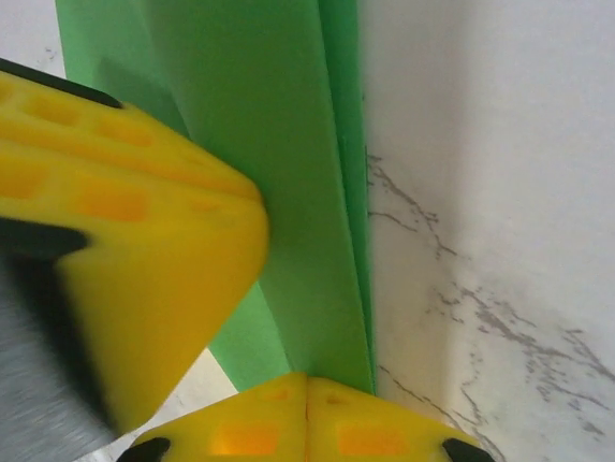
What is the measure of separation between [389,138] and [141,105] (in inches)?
2.70

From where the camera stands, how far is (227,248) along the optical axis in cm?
6.8

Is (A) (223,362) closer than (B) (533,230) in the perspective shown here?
No

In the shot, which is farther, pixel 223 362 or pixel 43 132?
pixel 223 362

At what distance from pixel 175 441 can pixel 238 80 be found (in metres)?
0.064

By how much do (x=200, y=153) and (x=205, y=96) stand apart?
13mm

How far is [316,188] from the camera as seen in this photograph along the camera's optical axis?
7.8cm

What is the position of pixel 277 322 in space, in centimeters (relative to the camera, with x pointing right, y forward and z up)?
(-0.7, 9.3, -2.0)

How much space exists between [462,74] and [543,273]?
0.105 feet

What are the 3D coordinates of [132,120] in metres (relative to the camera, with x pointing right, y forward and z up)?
(-0.035, 0.085, 0.022)

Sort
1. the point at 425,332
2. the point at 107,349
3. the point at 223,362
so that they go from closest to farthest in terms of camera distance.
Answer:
the point at 107,349, the point at 425,332, the point at 223,362

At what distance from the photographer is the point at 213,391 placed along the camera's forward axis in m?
0.114

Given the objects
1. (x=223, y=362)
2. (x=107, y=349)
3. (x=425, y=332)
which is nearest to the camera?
(x=107, y=349)

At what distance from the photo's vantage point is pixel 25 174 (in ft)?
0.187

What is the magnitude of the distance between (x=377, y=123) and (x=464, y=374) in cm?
4.6

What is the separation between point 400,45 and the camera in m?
0.067

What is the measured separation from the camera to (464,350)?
0.071 m

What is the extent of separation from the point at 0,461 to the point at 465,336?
0.072 meters

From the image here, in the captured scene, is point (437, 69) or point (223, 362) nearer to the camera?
point (437, 69)

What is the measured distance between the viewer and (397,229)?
2.91 inches

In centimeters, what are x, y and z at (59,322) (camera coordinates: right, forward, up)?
(-2.9, 4.9, -1.1)

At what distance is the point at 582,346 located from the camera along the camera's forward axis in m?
0.061

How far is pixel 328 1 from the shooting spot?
0.071m
